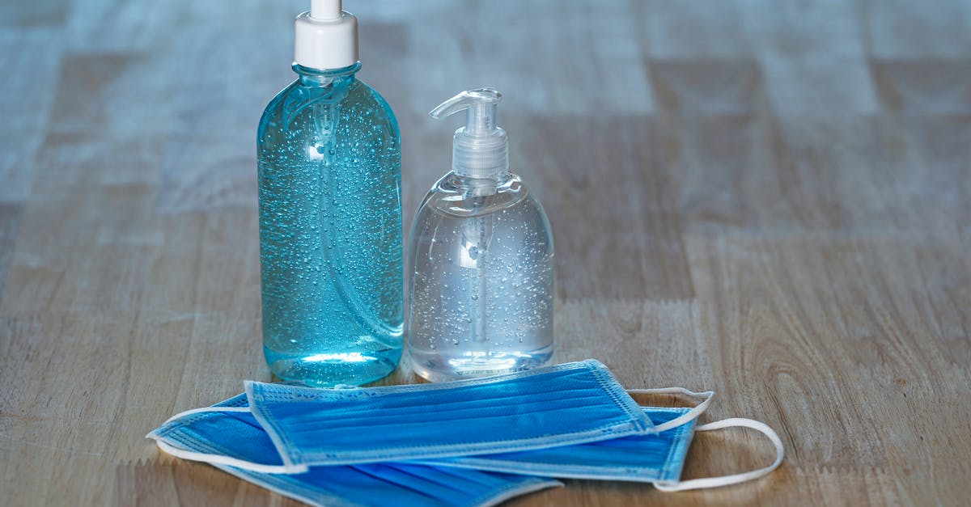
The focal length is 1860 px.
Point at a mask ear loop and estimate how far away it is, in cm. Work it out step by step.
Location: (734, 476)
Opposite edges: (662, 491), (777, 434)
Span in pixels = √((777 − 662)² + (491 − 434)²) = 128 px
Real span ≈ 5.9 cm
Distance from the camera = focal length × real span ÷ span in pixels = 1860 × 5.9 ÷ 128 = 85.7 cm
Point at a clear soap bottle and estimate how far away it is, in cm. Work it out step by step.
Location: (477, 260)
Opposite edges: (477, 374), (481, 88)
Span in pixels = √((481 − 477)² + (374 − 88)²) = 286 px
Real span ≈ 14.1 cm
Distance from the camera = focal length × real span ÷ span in pixels = 1860 × 14.1 ÷ 286 = 91.7 cm
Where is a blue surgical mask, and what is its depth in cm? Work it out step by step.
Location: (447, 418)
Opposite edges: (263, 426), (636, 406)
Span in pixels = √((636 − 263)² + (426 − 406)²) = 374 px
Real span ≈ 17.7 cm
Distance from the camera = focal length × real span ÷ span in pixels = 1860 × 17.7 ÷ 374 = 88.0 cm
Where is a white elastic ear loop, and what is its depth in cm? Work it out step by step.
Location: (220, 458)
Opposite edges: (150, 433), (304, 471)
Span in pixels = √((304 − 150)² + (471 − 433)²) = 159 px
Real span ≈ 7.2 cm
Distance from the camera = focal length × real span ÷ span in pixels = 1860 × 7.2 ÷ 159 = 84.2 cm
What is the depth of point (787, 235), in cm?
112.2
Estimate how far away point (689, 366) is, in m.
0.965
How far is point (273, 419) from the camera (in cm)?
87.0
